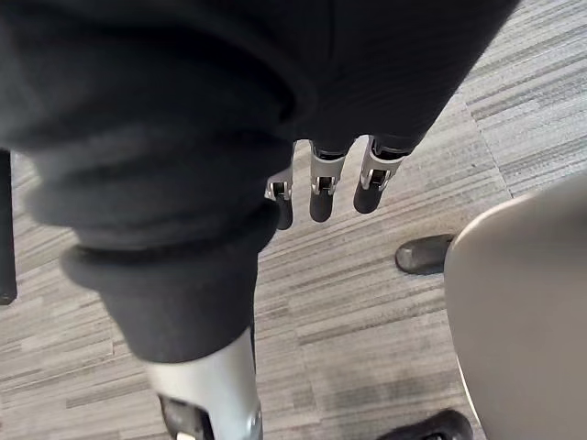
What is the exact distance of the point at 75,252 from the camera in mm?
56

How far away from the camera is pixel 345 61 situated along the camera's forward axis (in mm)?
54

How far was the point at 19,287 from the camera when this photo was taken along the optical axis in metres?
0.75

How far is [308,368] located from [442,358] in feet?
0.73

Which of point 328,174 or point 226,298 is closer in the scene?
point 226,298

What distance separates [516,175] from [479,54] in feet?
1.70

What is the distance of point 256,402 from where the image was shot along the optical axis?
89 millimetres

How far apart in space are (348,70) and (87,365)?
2.797ft

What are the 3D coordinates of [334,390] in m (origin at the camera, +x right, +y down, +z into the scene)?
(0.082, 0.279, 0.485)

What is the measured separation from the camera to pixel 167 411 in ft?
0.24

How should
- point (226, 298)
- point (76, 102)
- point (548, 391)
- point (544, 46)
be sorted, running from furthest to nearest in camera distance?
point (544, 46), point (548, 391), point (226, 298), point (76, 102)

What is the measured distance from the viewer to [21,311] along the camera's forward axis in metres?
0.74

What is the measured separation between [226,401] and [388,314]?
457 mm

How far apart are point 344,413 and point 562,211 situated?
488 millimetres

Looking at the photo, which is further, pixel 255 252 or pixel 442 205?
pixel 442 205

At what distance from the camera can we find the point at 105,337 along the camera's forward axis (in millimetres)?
652

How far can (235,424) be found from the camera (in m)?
0.08

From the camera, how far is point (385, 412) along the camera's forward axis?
18.14 inches

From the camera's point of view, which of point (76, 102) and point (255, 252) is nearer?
point (76, 102)

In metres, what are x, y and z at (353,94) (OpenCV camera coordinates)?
(0.015, -0.031, 0.063)

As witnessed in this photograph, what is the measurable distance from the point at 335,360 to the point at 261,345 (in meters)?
0.14

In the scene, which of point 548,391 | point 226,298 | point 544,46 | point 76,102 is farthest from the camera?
point 544,46

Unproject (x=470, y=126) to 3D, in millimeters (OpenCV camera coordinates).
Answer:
(323, -183, 487)
